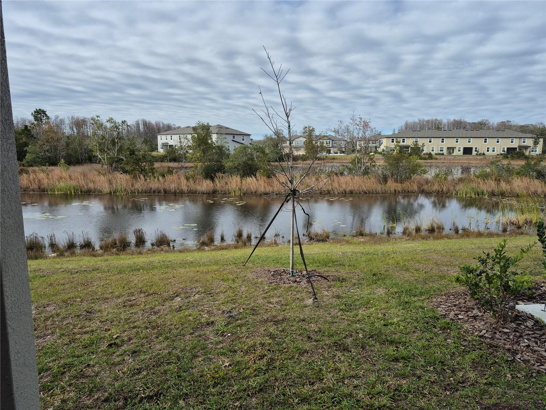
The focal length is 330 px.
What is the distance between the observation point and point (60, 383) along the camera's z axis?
262cm

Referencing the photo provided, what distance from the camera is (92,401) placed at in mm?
2430

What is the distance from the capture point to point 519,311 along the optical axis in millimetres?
3553

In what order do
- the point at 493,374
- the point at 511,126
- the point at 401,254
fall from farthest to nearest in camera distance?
the point at 511,126 → the point at 401,254 → the point at 493,374

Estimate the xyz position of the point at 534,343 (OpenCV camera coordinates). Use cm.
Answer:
(243, 129, 305)

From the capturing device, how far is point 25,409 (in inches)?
61.0

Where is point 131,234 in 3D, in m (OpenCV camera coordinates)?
(-5.00, 1.06, 11.62)

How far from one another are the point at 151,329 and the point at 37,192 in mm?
24515

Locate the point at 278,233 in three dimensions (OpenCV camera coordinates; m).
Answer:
(0.21, 1.00, 11.62)

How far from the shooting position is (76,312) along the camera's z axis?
3.89 metres

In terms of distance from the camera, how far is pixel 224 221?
14055 mm

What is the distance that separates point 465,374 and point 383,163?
27328mm

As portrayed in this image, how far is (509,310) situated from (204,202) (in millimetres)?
17124

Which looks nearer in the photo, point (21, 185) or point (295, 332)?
point (295, 332)

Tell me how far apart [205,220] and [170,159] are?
30.4 meters

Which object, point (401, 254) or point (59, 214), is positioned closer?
point (401, 254)

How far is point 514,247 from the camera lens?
7.57 metres

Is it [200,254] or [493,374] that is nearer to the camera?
[493,374]

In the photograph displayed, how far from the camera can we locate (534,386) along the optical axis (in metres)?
2.55

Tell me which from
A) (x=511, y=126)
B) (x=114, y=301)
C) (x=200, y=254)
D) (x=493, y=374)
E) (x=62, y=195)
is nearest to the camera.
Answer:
(x=493, y=374)

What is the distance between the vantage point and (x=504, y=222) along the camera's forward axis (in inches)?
507

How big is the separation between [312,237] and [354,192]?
41.6ft

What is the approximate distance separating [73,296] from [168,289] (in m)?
1.24
